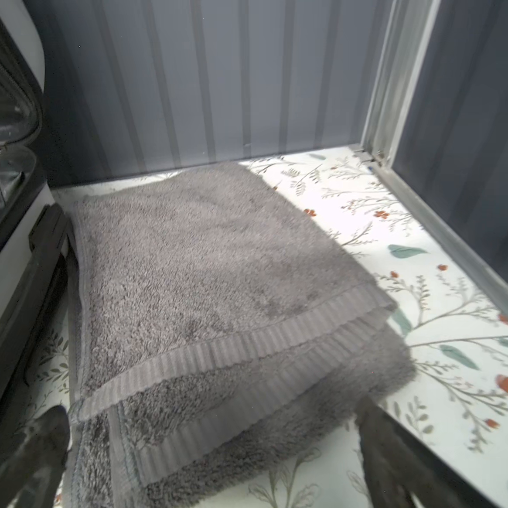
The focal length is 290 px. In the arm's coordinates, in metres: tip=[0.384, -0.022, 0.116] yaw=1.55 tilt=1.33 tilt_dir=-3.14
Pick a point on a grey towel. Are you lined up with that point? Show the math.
Grey towel: at (235, 344)
Going straight down, the gripper lands at: (226, 494)
Error right in the image ≈ 0.010 m
Error up in the image ≈ 0.068 m
Image right, in the arm's axes = (cos(yaw), sin(yaw)) = (cos(1.55), sin(1.55)) = (0.021, 1.000)
Image up, in the arm's axes = (-sin(yaw), cos(yaw)) = (-1.000, 0.021)
Move = error right * image right + error up * image up = 0.010 * (0.021, 1.000) + 0.068 * (-1.000, 0.021) = (-0.068, 0.011) m
Target = tip + move = (0.384, -0.022) + (-0.068, 0.011) = (0.316, -0.011) m
Distance to move = sqrt((-0.068)^2 + 0.011^2) = 0.069 m
Lined up (within 0.02 m)? 0.069 >= 0.02, so no
